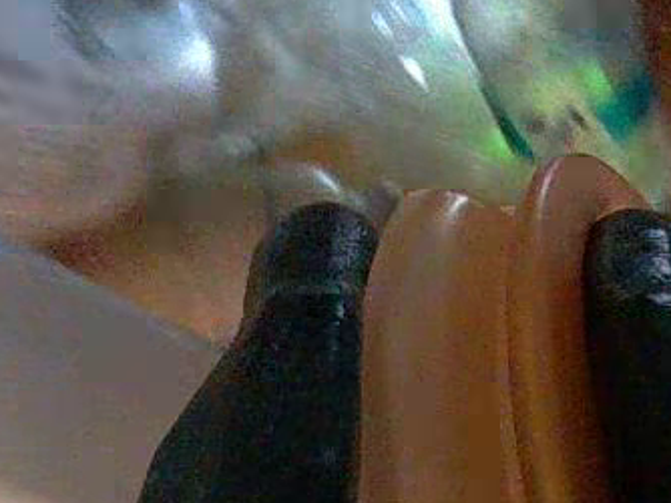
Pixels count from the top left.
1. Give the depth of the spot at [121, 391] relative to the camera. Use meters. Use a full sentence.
Measured from the camera, the spot at [121, 391] is 0.121 m away.
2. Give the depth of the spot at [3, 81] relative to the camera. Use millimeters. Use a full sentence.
Along the camera's viewing axis, the spot at [3, 81] is 180 mm out.
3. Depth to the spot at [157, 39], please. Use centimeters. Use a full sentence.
Seen from the camera, the spot at [157, 39] lies at a depth of 19.9 cm.
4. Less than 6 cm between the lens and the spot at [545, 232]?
No.
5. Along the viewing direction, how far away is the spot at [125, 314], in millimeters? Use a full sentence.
In this image, the depth of the spot at [125, 314] is roughly 129 mm.
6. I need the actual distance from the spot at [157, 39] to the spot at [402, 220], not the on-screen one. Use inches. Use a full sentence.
The estimated distance from the spot at [402, 220] to the spot at [157, 39] is 4.8 in.
